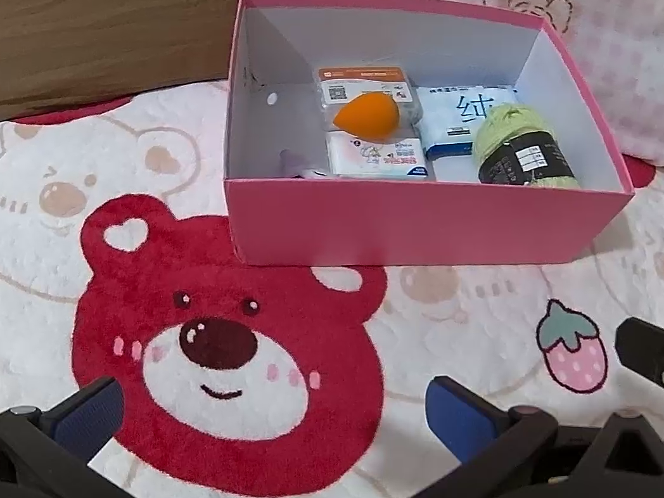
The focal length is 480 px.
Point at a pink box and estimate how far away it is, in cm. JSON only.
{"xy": [423, 225], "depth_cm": 29.4}
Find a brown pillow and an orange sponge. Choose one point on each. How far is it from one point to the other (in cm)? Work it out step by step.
Brown pillow: pixel (75, 0), depth ≈ 36.1 cm
Orange sponge: pixel (367, 113), depth ≈ 35.5 cm
Offset in the image plane ≈ 28.7 cm
Depth offset = 36.1 - 35.5 = 0.6 cm
Distance = √(offset in the image plane² + depth offset²) = √(28.7² + 0.6²) = 28.7 cm
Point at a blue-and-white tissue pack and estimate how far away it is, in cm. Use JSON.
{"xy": [458, 118], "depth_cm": 38.3}
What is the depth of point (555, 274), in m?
0.338
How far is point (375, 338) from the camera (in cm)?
32.3
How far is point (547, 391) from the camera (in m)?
0.297
